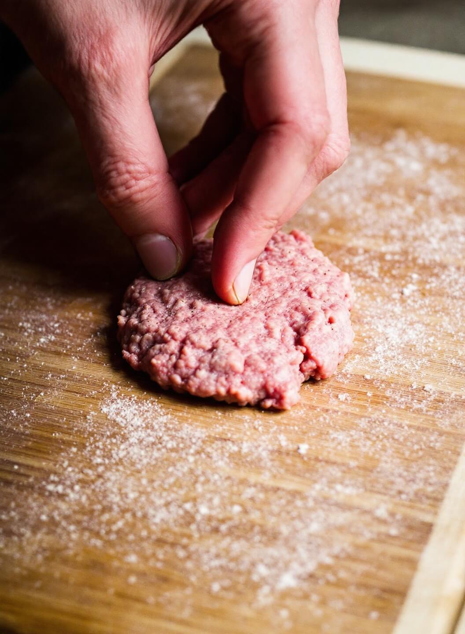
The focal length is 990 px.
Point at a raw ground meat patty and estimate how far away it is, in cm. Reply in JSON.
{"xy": [245, 331], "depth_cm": 28.9}
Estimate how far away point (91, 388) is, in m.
0.292
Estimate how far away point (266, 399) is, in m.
0.281
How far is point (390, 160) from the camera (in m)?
0.381
